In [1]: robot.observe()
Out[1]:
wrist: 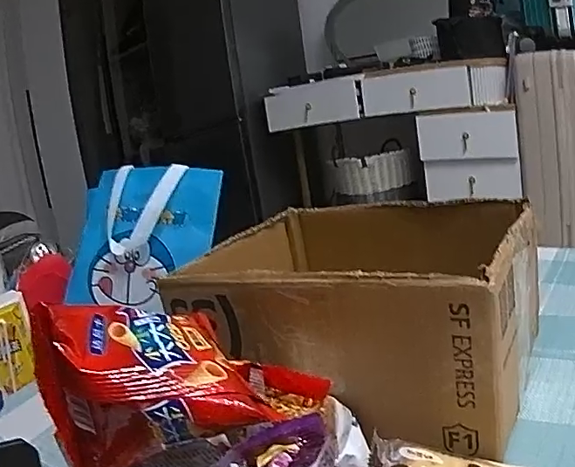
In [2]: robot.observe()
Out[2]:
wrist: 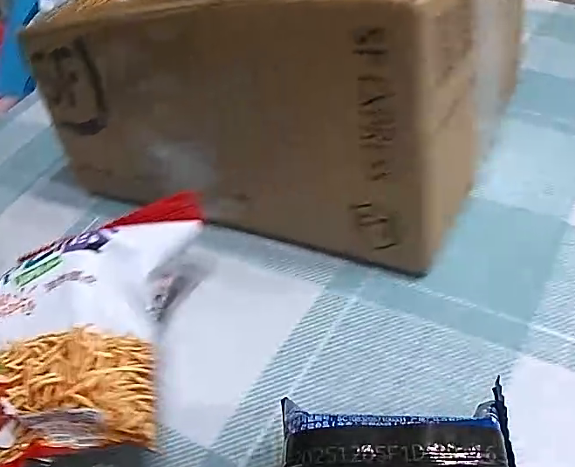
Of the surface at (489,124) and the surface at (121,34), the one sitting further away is the surface at (489,124).
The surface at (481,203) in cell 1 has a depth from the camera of 0.4 meters.
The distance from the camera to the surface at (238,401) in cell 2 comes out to 0.2 meters.
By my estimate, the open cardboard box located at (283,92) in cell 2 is 0.2 meters from the camera.
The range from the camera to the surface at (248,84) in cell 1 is 2.9 meters.
